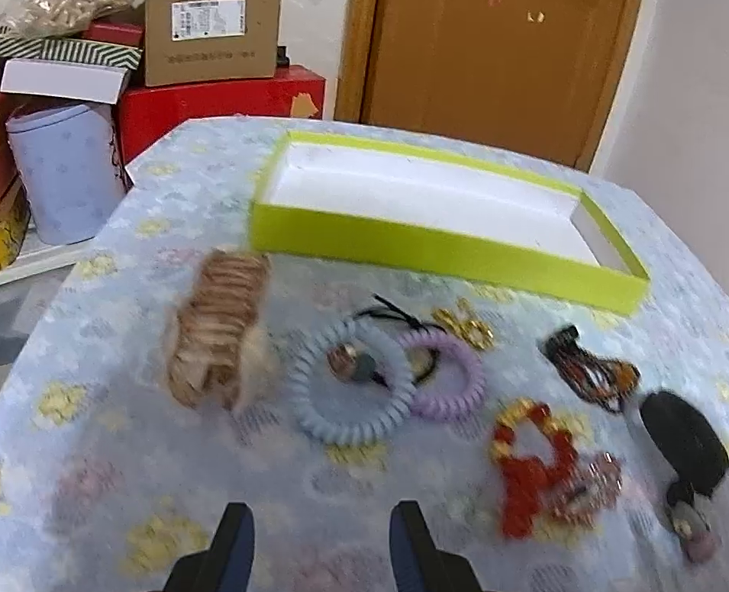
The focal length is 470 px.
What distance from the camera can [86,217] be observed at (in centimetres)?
72.5

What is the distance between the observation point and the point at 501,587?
0.473ft

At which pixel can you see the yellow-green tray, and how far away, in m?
(440, 244), 0.285 m

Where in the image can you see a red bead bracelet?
[531,469]

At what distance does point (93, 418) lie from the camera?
0.17 metres

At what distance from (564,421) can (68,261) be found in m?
0.80

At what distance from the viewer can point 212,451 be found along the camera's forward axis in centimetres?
17.3

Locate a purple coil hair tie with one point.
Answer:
(443, 378)

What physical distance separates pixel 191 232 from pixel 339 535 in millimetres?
226

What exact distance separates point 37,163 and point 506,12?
1103 millimetres

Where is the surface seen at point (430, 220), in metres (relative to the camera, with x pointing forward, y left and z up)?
(0.359, -0.051, 0.059)

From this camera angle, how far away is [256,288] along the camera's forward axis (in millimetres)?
189

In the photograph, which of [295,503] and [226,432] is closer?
[295,503]

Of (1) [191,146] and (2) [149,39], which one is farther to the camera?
(2) [149,39]

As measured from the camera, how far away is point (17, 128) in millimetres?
590

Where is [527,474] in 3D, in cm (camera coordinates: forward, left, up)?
(17.8, -7.0, -7.1)

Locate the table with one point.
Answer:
[189, 542]

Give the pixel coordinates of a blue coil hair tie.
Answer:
(352,393)

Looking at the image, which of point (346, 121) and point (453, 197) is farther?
point (346, 121)

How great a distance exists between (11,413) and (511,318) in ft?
0.91

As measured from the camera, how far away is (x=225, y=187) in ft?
1.19

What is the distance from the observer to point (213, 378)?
0.16 m
